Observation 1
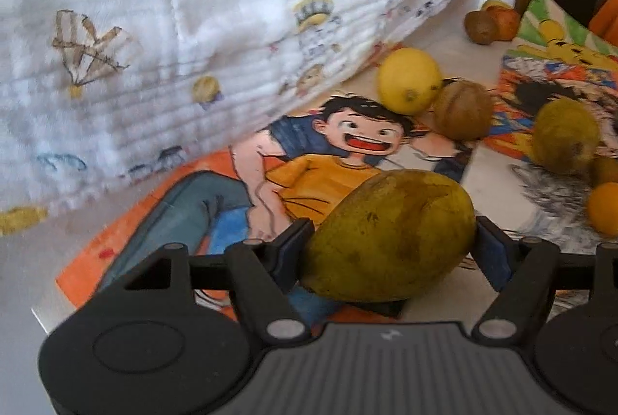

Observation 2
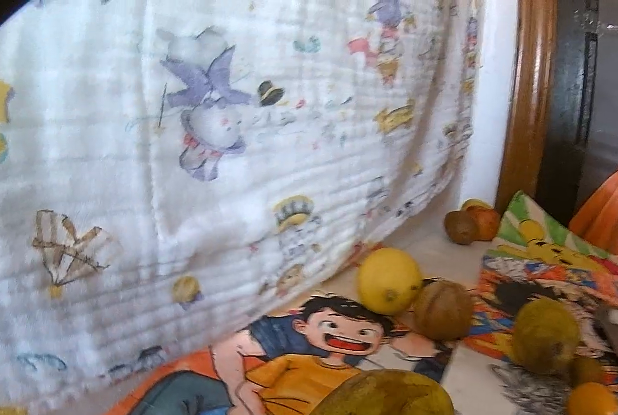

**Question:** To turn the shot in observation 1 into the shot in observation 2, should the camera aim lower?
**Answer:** No.

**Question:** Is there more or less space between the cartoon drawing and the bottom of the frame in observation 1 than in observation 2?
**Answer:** More.

